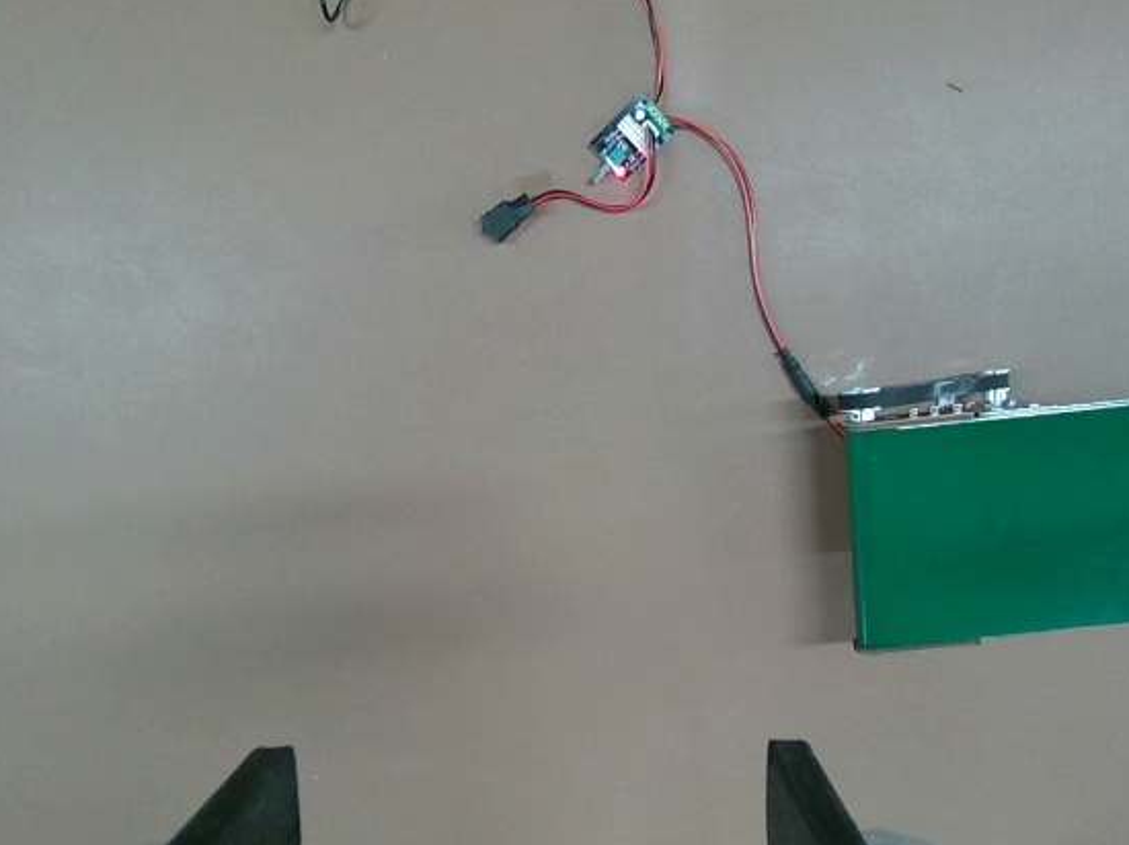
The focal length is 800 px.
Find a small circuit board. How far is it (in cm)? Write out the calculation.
Location: (625, 146)
Edge pixels: (592, 178), (660, 109)
Span in the image = sqrt((660 - 592)^2 + (178 - 109)^2) = 97 px
Actual span: about 6.4 cm
Depth = focal length * actual span / span in the image = 800 * 6.4 / 97 = 52.8 cm
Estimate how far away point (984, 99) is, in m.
0.542
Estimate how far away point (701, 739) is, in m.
0.623
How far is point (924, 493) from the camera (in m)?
0.518
